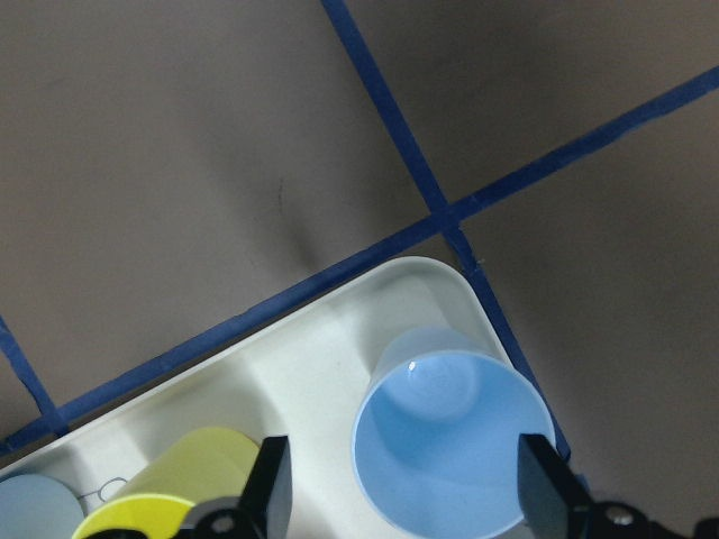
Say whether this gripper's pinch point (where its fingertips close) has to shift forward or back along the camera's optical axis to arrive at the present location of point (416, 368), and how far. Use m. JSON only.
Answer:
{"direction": "forward", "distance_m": 0.113}

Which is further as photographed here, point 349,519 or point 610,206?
point 349,519

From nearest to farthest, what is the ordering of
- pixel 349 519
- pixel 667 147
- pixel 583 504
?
pixel 583 504 → pixel 667 147 → pixel 349 519

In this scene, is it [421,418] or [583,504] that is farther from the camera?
[421,418]

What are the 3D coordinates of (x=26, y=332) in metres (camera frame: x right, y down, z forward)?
(-0.179, 0.033, 0.277)

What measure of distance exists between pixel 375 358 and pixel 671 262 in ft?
0.528

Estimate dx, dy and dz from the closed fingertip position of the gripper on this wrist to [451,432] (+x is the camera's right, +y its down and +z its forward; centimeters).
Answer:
(3.2, 2.4, 10.4)

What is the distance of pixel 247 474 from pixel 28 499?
0.378 feet

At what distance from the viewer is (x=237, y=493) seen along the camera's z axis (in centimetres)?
22.6

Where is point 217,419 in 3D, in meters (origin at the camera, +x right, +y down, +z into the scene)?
(-0.078, 0.079, 0.278)

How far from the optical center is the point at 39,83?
0.260 metres

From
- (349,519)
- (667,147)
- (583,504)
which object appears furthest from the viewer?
(349,519)

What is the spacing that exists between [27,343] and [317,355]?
0.510 feet

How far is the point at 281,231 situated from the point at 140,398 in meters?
0.113

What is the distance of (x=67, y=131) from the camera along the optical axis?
263 millimetres

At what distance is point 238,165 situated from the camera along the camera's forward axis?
0.868 ft

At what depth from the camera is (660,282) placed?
270 millimetres

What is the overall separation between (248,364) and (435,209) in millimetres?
127

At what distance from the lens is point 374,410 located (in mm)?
249

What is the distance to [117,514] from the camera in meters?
0.205

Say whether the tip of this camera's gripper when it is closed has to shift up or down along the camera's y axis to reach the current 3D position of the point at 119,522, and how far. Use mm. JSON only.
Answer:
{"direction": "down", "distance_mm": 43}

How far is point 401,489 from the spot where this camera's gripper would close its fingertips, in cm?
7.2

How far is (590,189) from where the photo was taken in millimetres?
264

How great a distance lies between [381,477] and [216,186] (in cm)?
16.1

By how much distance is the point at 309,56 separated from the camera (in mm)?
258

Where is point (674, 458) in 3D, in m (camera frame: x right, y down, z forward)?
(0.170, 0.102, 0.283)
